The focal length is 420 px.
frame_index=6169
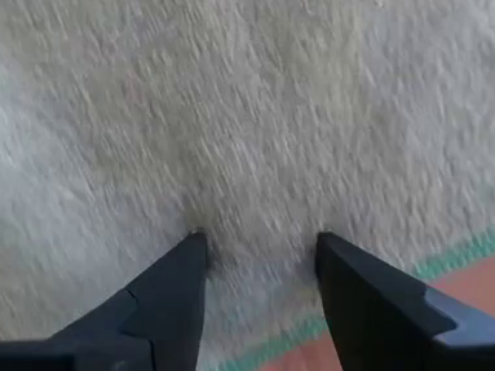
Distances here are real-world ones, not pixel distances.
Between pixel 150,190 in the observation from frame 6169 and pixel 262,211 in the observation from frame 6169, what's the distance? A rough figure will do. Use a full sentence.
Taking depth into account, pixel 150,190 in the observation from frame 6169 and pixel 262,211 in the observation from frame 6169 are 1 inch apart.
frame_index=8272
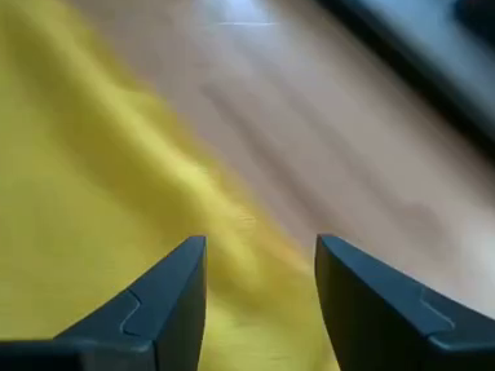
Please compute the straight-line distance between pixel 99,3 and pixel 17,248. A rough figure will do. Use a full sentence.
Pixel 17,248 lies at a distance from pixel 99,3 of about 7 inches.
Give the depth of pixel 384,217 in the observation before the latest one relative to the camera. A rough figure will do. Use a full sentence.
Looking through the camera, pixel 384,217 in the observation before the latest one is about 4 inches away.
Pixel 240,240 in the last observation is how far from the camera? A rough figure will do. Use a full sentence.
By my estimate, pixel 240,240 in the last observation is 7 inches from the camera.
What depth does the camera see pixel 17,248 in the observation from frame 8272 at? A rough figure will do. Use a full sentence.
Looking through the camera, pixel 17,248 in the observation from frame 8272 is about 6 inches away.
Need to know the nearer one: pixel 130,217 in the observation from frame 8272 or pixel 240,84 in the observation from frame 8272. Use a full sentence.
In the depth comparison of pixel 130,217 in the observation from frame 8272 and pixel 240,84 in the observation from frame 8272, the closer one is pixel 130,217 in the observation from frame 8272.
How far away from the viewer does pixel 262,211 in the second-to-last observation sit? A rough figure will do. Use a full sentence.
Pixel 262,211 in the second-to-last observation has a depth from the camera of 4 inches.
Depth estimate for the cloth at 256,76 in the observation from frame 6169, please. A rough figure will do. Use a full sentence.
Measured from the camera, the cloth at 256,76 in the observation from frame 6169 is 4 inches away.
